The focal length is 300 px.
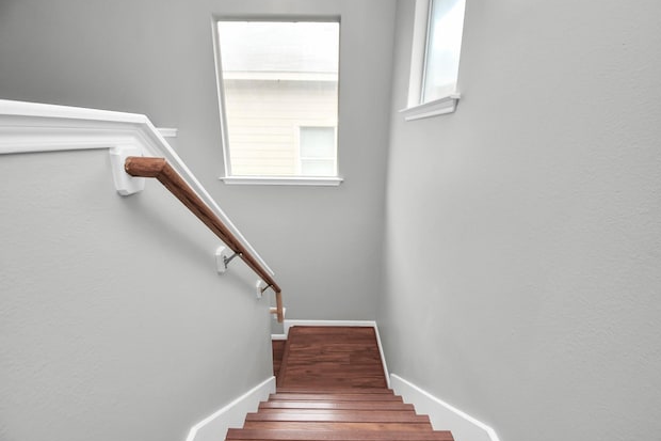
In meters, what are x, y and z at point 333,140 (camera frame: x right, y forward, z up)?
(0.02, 2.72, 0.73)

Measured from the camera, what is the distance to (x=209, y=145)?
264cm

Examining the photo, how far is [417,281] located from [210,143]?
209 cm

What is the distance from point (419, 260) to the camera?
1.69m

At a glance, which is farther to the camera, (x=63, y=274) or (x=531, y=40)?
(x=531, y=40)

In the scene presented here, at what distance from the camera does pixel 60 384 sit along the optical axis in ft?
1.63

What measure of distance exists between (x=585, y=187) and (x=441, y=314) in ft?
2.97

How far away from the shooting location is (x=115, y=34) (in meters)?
2.36

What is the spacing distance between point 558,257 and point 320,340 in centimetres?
285

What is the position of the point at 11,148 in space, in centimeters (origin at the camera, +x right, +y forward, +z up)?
(-44, 41, 10)

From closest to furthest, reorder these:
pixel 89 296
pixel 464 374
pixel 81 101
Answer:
pixel 89 296 < pixel 464 374 < pixel 81 101

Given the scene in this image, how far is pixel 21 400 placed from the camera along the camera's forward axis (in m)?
0.43

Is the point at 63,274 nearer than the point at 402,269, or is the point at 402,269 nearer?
the point at 63,274

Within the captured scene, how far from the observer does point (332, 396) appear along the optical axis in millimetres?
2013

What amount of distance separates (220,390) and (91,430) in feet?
2.52

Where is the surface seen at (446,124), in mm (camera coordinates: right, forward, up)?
(502, 1280, 416)

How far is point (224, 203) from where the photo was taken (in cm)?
284

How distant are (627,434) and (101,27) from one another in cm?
348

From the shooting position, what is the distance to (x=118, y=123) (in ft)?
2.02

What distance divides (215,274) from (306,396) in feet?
4.13

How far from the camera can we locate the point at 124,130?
0.63m

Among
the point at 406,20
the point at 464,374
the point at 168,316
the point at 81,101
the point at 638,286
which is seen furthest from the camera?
the point at 81,101

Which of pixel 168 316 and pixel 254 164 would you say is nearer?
pixel 168 316
